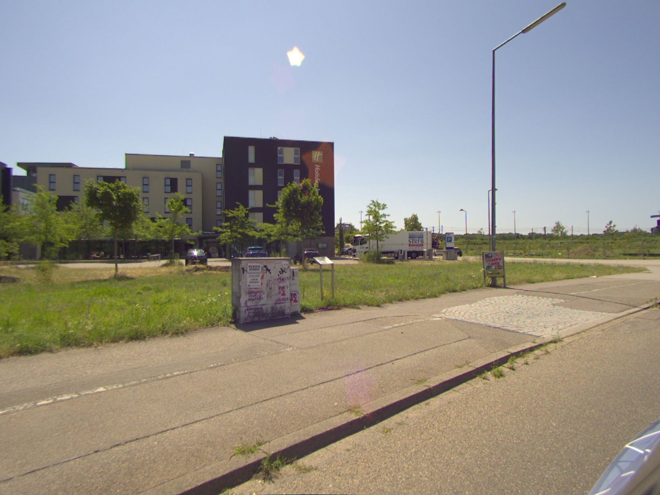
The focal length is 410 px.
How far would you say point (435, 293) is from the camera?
11.9 m

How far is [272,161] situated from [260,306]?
51.3 m

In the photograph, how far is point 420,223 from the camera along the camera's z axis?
5801 centimetres

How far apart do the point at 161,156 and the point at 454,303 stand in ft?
210

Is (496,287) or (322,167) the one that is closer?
(496,287)

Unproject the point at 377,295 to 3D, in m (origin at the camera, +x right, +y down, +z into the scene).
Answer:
(1.12, 1.11, 9.85)

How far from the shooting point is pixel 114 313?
7668 millimetres

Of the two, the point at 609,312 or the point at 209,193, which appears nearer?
the point at 609,312

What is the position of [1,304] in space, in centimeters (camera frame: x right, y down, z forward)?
(-767, 128, 919)

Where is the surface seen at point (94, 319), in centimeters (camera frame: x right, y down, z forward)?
(-410, 120, 694)

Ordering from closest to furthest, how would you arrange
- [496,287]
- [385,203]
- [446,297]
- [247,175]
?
[446,297]
[496,287]
[385,203]
[247,175]

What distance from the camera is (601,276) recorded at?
19.1 meters

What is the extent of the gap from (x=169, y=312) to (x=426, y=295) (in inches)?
270

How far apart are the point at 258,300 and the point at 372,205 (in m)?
32.4

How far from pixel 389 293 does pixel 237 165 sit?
48.4 m

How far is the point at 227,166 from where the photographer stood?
54.9 metres

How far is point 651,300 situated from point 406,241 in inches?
1532

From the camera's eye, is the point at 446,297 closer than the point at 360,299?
No

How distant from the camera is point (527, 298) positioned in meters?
11.2

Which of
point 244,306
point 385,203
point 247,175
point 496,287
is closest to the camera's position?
point 244,306

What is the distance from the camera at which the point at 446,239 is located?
1844 inches

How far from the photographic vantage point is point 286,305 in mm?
7823

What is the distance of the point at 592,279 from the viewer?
671 inches
